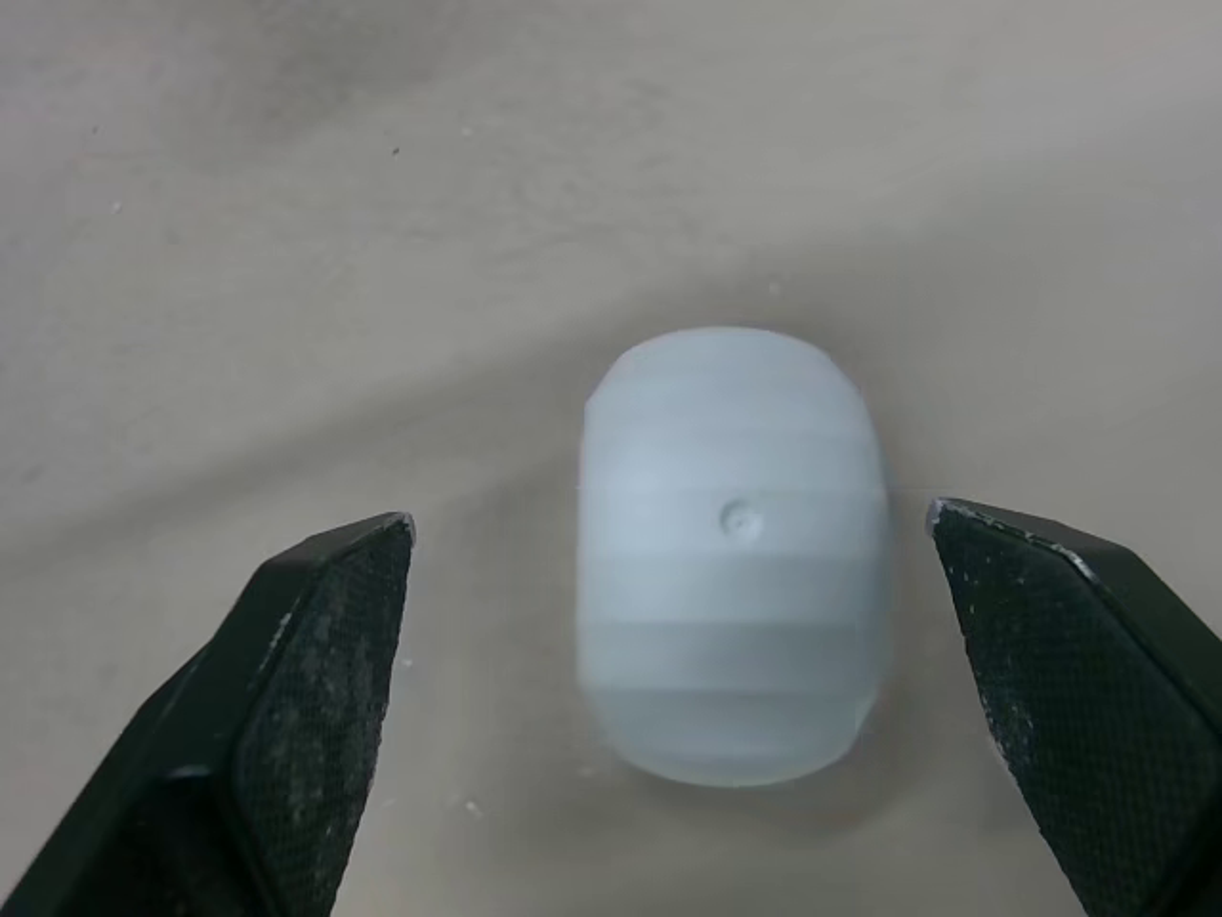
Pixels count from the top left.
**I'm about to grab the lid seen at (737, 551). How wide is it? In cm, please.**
3.8 centimetres.

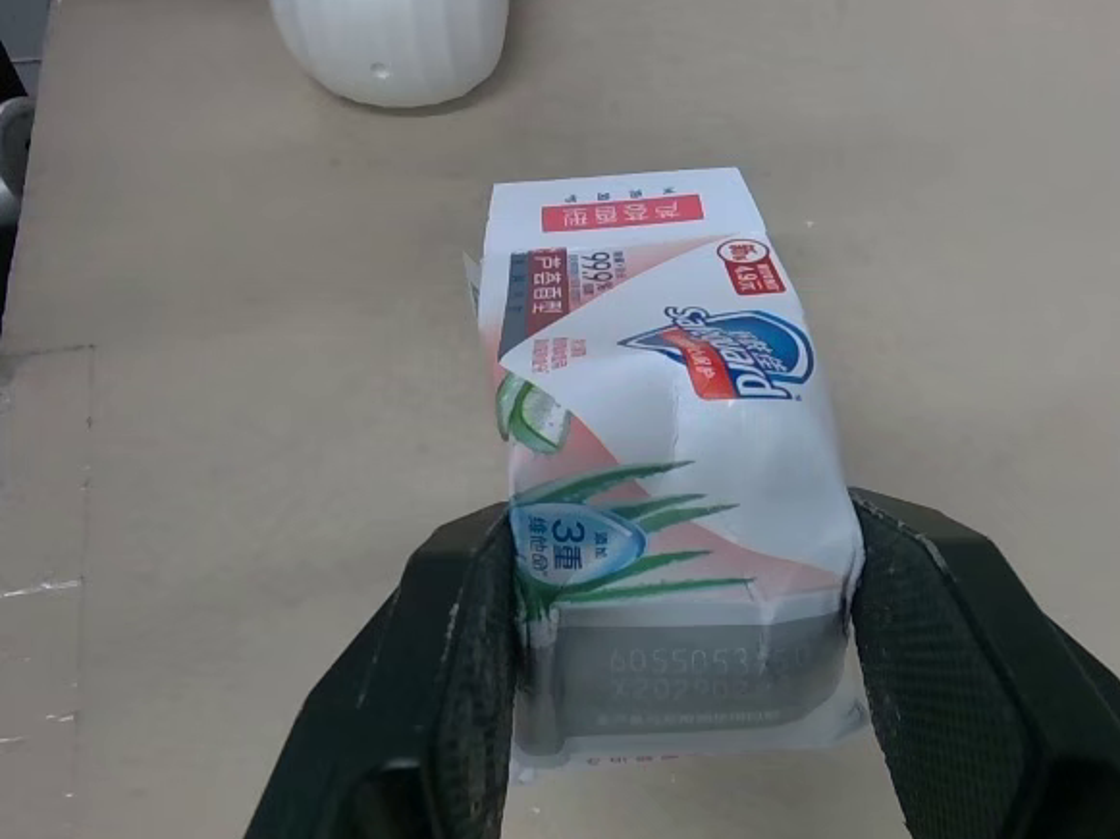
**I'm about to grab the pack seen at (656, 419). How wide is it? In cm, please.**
4.0 centimetres.

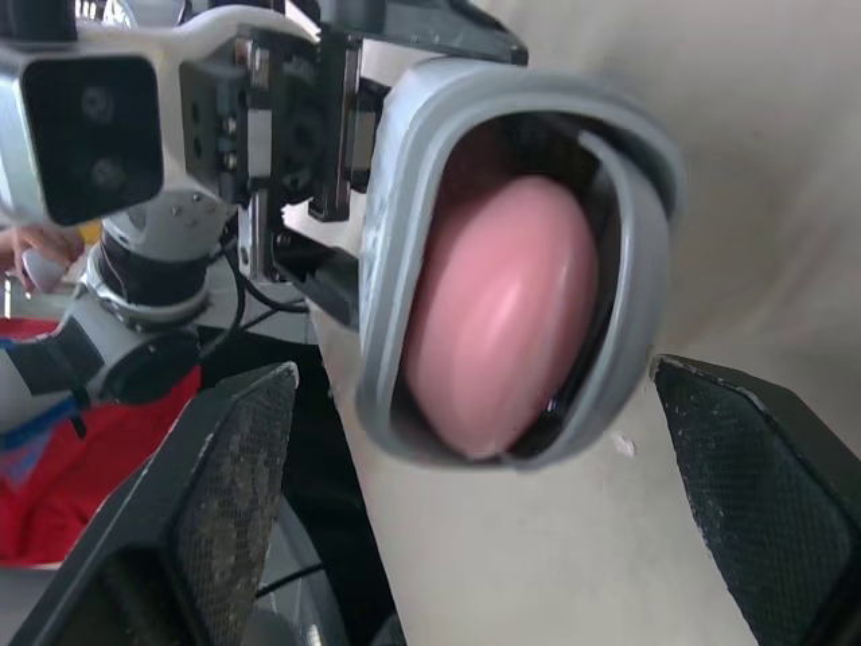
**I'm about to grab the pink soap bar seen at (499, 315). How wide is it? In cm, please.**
2.5 centimetres.

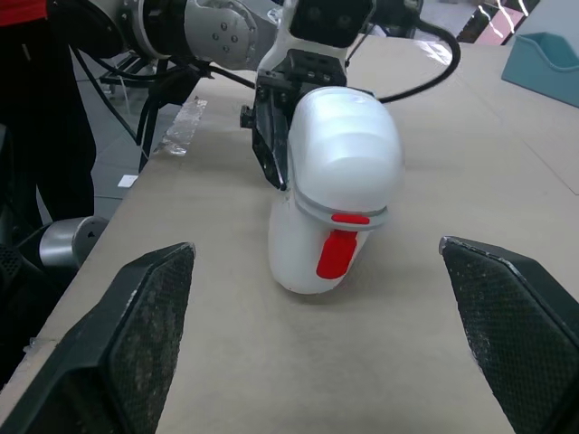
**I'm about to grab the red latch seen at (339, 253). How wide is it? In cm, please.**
1.4 centimetres.

